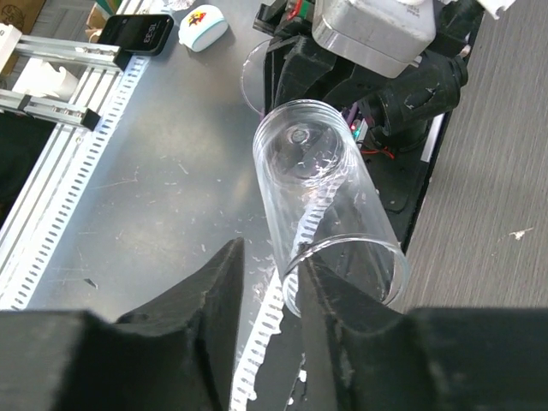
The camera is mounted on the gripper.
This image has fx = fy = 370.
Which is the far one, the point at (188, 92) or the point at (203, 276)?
the point at (188, 92)
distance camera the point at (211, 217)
19.3 inches
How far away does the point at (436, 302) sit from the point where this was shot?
15.2 inches
